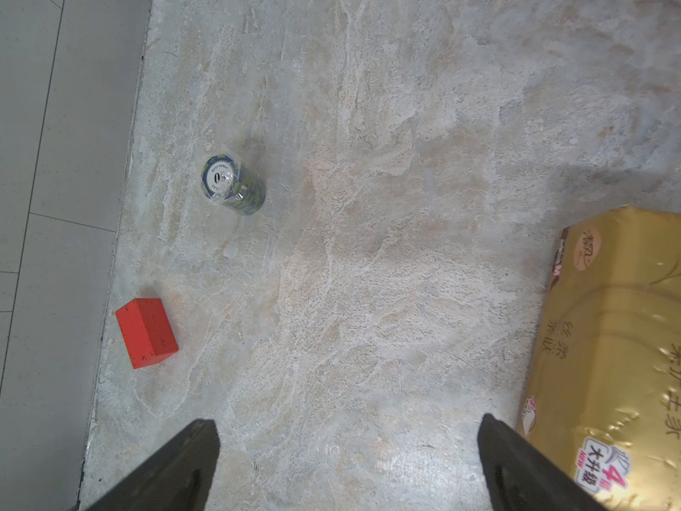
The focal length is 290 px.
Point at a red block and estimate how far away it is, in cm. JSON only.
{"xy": [149, 337], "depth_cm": 26.7}
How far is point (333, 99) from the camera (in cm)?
27.3
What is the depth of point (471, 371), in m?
0.228
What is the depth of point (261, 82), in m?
0.292
